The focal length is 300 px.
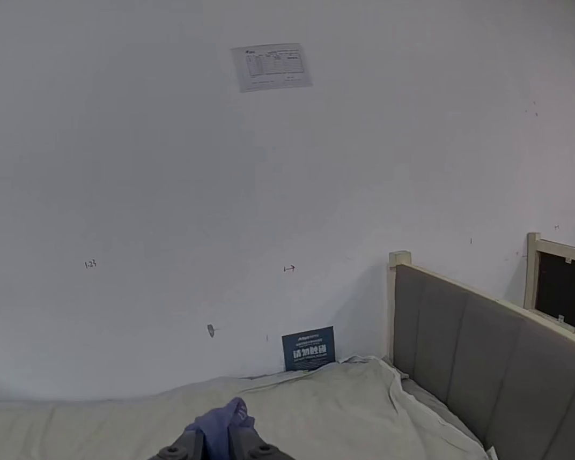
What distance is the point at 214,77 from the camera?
2.858 ft

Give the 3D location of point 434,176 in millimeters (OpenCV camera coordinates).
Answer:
(533, -213, 1047)

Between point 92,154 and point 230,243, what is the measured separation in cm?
51.8

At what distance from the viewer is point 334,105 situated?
0.957 m

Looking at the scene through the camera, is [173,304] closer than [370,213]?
Yes

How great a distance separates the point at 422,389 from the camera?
68.8 centimetres

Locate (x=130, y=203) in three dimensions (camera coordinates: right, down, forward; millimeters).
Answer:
(-461, -95, 833)

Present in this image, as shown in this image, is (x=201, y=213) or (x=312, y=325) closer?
(x=201, y=213)

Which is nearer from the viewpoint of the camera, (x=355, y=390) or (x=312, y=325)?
(x=355, y=390)

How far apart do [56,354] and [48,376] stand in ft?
0.371

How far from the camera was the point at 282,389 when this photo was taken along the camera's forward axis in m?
0.814

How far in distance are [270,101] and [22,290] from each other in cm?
103.5

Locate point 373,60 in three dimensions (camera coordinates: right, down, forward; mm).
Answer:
(321, -604, 980)

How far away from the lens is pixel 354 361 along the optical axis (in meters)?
0.923

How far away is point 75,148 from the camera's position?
78.3 centimetres

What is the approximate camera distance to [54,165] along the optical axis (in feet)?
2.520

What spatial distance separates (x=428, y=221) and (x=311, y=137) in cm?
50.1

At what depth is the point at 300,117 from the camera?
3.065ft

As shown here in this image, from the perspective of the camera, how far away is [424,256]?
1053 mm

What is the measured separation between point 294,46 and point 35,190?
0.956 meters

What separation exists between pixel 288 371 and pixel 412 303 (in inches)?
18.63
